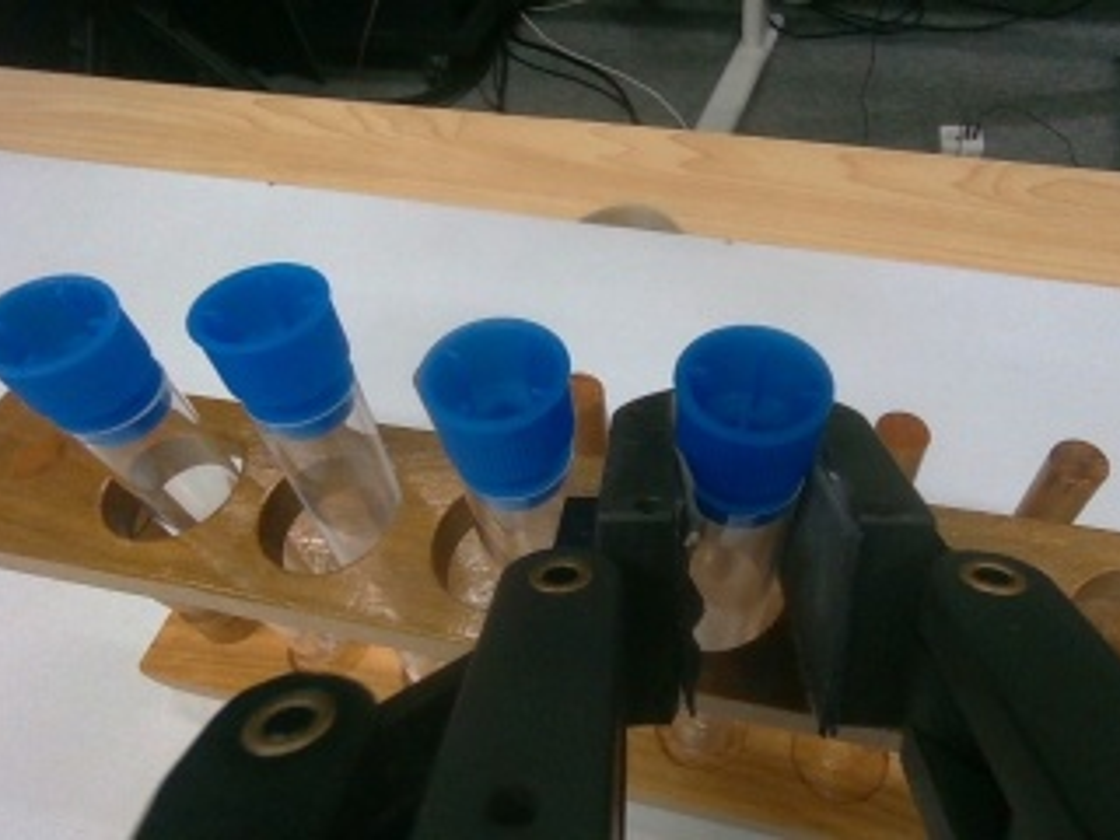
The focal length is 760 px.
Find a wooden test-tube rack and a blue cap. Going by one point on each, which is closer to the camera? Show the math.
Wooden test-tube rack: pixel (22, 509), depth ~ 12.4 cm
Blue cap: pixel (754, 379), depth ~ 7.9 cm
Depths: 7.9 < 12.4
Answer: blue cap
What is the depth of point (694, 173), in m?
0.342
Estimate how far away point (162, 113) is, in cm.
40.9
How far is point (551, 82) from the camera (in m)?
1.575
